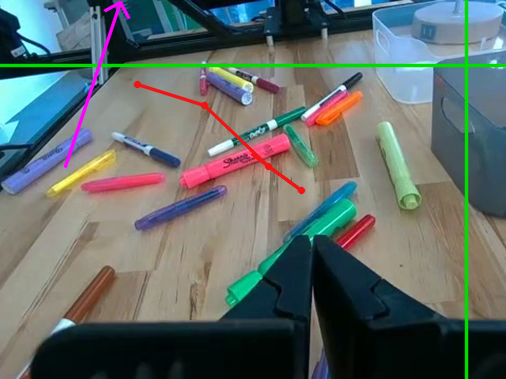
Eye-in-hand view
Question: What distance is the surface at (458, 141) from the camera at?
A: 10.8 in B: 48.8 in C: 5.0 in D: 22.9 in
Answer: A: 10.8 in

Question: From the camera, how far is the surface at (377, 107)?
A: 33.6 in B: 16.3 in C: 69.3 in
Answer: B: 16.3 in

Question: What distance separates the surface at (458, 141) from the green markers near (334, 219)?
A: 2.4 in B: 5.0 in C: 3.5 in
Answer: B: 5.0 in

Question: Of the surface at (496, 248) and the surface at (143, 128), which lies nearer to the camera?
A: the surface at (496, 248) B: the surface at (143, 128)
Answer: A: the surface at (496, 248)

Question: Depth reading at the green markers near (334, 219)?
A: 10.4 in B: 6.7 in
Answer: A: 10.4 in

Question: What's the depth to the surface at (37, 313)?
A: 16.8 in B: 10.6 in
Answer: B: 10.6 in

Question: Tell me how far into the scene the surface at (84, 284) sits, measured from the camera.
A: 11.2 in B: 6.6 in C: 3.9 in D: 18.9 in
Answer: A: 11.2 in

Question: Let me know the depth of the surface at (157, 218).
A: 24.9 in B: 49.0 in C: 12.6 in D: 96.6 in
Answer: C: 12.6 in

